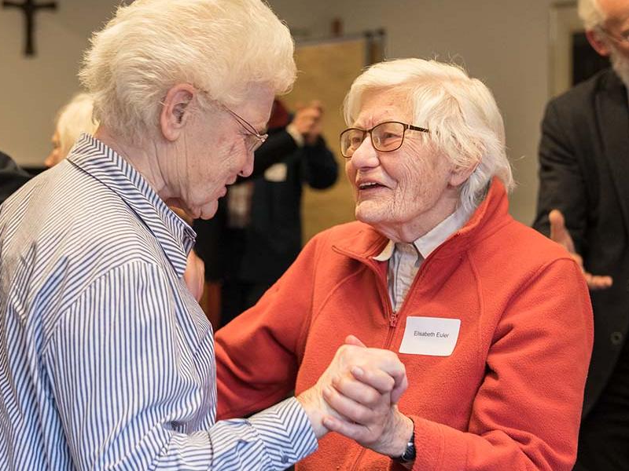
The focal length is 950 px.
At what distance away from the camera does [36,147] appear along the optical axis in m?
6.33

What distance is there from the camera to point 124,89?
55.9 inches

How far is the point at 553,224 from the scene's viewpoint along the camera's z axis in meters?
2.69

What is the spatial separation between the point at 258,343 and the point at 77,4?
4812 mm

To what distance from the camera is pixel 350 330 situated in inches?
80.8

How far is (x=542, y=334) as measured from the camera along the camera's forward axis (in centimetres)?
181

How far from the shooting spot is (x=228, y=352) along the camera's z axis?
224 cm

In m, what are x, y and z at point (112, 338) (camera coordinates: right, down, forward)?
(-0.26, 0.13, 1.22)

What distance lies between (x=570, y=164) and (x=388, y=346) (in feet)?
4.40

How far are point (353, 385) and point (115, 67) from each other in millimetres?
599

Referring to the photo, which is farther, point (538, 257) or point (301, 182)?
point (301, 182)

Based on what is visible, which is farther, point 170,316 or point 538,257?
point 538,257

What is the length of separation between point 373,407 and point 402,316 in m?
0.54

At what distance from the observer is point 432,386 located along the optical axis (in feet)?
6.12

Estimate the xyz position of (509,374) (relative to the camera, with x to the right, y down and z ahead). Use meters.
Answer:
(0.37, 0.26, 1.77)

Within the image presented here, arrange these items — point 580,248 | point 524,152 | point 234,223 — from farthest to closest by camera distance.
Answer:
1. point 524,152
2. point 234,223
3. point 580,248

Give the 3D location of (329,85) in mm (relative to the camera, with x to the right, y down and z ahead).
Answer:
(113, -1107, 6957)

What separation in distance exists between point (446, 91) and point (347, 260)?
0.45 metres

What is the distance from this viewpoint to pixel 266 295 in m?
2.27

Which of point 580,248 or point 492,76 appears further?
point 492,76

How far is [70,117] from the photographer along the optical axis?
2.82 metres

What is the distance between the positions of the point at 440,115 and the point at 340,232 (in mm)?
419

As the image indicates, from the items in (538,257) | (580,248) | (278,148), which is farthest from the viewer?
(278,148)
